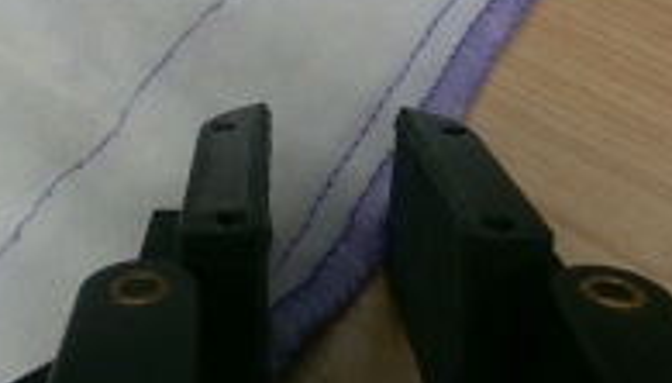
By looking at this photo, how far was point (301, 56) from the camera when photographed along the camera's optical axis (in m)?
0.125

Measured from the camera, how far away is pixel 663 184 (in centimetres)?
12.4

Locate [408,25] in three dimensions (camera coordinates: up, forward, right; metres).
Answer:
(0.029, 0.129, 0.012)

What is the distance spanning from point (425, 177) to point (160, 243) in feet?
0.099

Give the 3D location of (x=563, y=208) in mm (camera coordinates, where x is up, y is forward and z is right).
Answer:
(-2, 120, 35)

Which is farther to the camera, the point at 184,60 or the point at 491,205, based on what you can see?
the point at 184,60

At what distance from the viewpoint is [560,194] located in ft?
0.398

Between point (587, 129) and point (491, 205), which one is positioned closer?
point (491, 205)

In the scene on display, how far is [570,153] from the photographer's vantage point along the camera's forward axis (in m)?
0.124

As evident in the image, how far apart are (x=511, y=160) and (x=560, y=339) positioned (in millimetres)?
58

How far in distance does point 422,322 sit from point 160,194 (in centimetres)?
4.8

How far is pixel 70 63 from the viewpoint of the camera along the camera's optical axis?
12.1cm

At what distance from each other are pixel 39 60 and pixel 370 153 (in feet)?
0.187

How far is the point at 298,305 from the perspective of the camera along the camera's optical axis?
11.0cm

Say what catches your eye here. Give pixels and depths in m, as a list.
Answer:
- hem (494, 22): 0.132 m

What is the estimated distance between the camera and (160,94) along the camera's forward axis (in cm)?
12.0

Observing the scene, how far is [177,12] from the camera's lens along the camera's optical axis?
0.126 meters

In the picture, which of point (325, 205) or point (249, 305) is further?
point (325, 205)
